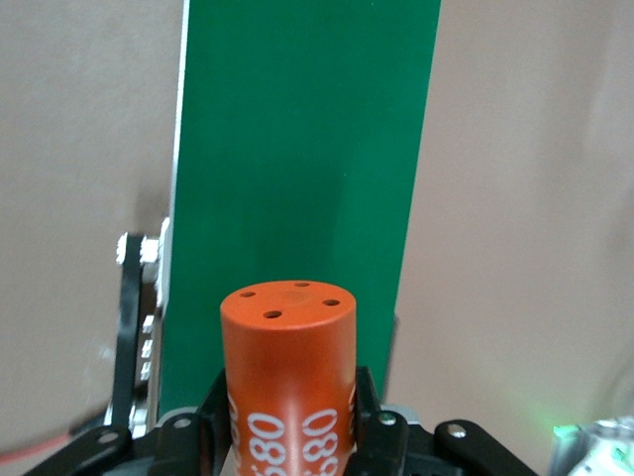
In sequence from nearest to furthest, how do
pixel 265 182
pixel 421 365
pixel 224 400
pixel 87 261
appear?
pixel 224 400 → pixel 265 182 → pixel 87 261 → pixel 421 365

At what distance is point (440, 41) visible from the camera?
32.4 cm

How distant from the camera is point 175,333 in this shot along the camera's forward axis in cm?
21.8

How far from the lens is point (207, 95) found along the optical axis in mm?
202

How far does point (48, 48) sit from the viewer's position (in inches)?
9.08

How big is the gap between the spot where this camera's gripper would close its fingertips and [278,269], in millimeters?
83

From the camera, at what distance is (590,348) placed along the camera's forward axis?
466mm

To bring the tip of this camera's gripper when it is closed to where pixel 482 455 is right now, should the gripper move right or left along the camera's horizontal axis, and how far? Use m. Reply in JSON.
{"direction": "right", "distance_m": 0.052}

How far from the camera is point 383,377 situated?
27.2 cm

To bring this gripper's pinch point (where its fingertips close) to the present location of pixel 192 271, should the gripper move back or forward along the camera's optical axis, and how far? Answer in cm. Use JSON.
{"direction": "forward", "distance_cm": 5.1}

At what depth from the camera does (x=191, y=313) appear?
219 mm

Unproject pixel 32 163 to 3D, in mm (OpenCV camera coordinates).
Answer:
(-179, -49, 237)

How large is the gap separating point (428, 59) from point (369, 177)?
8.4cm

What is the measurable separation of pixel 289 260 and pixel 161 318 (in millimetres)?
79

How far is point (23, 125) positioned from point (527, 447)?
1.888ft

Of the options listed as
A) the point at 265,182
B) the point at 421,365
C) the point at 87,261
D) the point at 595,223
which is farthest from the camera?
the point at 595,223

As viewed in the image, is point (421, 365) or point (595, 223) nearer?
point (421, 365)

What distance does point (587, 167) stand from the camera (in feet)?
1.350

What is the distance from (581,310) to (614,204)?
0.128 m

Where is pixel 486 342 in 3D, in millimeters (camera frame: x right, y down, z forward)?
(175, 105, 400)

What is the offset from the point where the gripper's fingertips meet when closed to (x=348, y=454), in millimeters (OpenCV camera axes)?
(20, 10, -35)

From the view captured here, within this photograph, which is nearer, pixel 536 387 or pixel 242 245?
pixel 242 245

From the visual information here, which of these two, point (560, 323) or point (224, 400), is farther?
point (560, 323)

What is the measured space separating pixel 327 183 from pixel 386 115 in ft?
0.188

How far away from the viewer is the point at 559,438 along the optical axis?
47.2cm

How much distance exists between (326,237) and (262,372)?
0.131m

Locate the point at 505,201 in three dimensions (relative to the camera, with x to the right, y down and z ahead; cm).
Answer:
(18.4, -4.0, 37.8)
